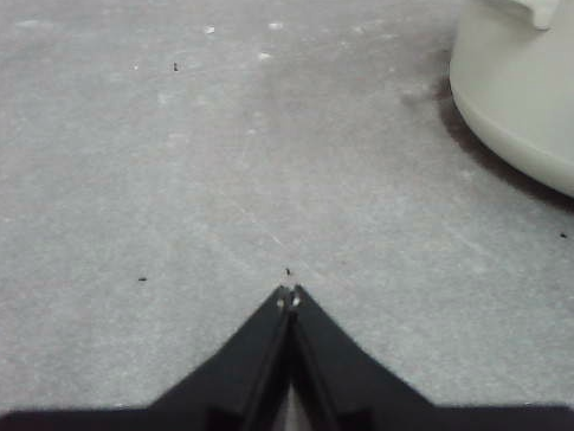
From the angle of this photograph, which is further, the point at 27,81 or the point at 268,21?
the point at 268,21

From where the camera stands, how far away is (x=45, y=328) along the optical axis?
0.820 ft

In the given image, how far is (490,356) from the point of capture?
233 millimetres

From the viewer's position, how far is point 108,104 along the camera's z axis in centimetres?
40.8

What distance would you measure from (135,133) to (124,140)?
0.01 meters

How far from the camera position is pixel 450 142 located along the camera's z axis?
0.36 meters

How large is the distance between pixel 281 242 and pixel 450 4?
15.40 inches

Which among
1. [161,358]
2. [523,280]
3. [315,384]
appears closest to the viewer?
[315,384]

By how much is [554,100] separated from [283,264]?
15.8 centimetres

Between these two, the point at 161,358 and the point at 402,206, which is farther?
the point at 402,206

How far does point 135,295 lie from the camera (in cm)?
26.4

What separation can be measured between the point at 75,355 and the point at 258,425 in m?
0.18

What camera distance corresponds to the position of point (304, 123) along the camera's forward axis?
38.1cm

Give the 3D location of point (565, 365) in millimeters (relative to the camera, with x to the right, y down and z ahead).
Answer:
(117, 63, 229)

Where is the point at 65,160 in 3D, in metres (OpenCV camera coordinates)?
(-0.145, -0.036, 0.352)

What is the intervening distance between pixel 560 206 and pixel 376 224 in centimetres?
10.6

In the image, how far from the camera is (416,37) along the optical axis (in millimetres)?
492

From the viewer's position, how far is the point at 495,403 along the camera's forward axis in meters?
0.22

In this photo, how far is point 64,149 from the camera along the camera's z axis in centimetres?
36.2

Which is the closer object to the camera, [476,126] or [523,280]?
[523,280]

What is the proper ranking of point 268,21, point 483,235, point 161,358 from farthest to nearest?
point 268,21 → point 483,235 → point 161,358

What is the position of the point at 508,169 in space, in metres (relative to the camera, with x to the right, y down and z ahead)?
(0.138, -0.028, 0.334)

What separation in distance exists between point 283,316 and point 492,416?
0.193 ft
